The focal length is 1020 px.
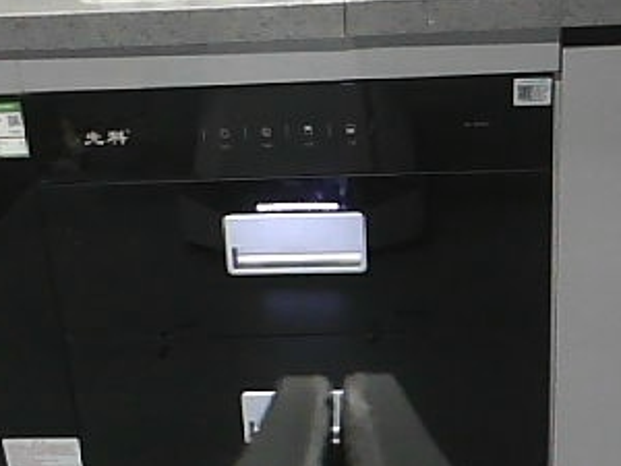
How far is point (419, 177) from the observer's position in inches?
45.29

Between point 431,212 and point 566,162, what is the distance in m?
0.159

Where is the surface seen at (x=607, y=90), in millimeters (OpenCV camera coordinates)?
(316, -152, 1083)

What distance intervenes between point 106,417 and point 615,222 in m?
0.673

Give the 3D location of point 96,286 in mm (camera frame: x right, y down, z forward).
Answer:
(-257, 65, 1249)

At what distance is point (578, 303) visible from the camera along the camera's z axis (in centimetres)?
119.2

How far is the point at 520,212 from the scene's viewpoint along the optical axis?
1.154 meters

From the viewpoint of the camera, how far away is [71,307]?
4.143 ft

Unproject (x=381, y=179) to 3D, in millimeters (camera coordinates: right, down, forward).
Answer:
(81, -60, 1156)

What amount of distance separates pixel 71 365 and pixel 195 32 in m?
0.465

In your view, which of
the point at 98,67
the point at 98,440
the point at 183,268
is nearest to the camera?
the point at 98,67

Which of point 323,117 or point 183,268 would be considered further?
point 183,268

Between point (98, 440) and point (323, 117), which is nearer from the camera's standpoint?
point (323, 117)

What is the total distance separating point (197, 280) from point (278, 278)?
9.7 cm

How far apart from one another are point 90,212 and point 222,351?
0.767 feet

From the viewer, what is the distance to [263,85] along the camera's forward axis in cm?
112.4

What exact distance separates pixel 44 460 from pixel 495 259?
0.642 meters

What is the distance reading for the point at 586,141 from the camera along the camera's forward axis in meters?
1.110

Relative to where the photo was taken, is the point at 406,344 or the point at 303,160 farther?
the point at 406,344

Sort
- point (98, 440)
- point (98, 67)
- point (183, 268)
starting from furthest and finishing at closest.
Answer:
point (98, 440), point (183, 268), point (98, 67)

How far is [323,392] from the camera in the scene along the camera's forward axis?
0.113 metres

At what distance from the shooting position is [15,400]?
1325 mm

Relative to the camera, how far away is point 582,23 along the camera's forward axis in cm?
104.8
